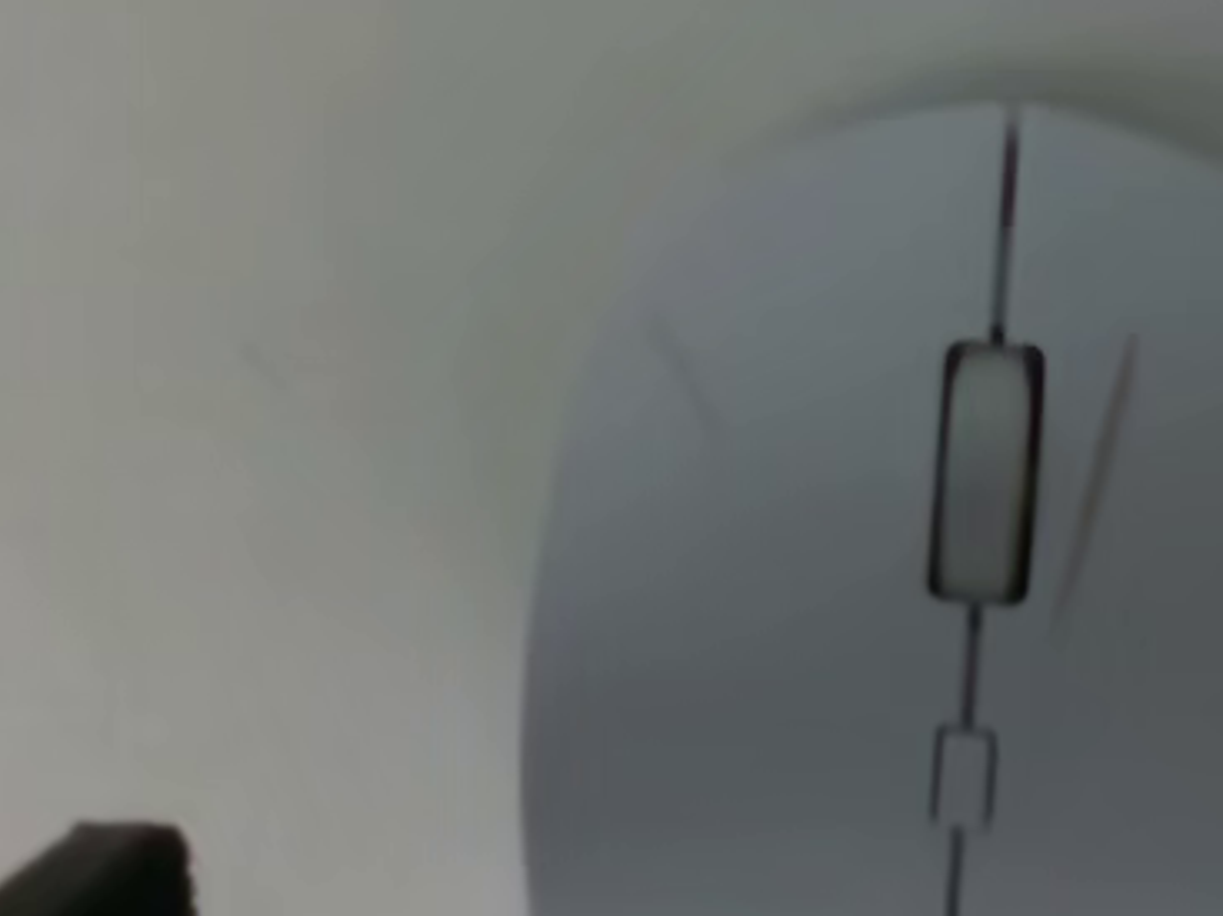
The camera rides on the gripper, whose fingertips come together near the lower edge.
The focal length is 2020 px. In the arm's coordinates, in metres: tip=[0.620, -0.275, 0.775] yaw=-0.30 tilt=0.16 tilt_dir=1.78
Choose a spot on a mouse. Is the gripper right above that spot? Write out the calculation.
Mouse: at (974, 654)
Going straight down, the gripper lands at: (891, 808)
Error right in the image: about 0.005 m
Error up in the image: about 0.011 m
Image right, in the arm's axes = (cos(yaw), sin(yaw)) = (cos(-0.30), sin(-0.30)) = (0.955, -0.296)
Image up, in the arm's axes = (-sin(yaw), cos(yaw)) = (0.296, 0.955)
Move = error right * image right + error up * image up = 0.005 * (0.955, -0.296) + 0.011 * (0.296, 0.955) = (0.008, 0.009) m
Goal = tip + move = (0.620, -0.275) + (0.008, 0.009) = (0.628, -0.266) m
Distance to move = sqrt(0.008^2 + 0.009^2) = 0.012 m
Lined up (within 0.02 m)? 0.012 < 0.02, so yes
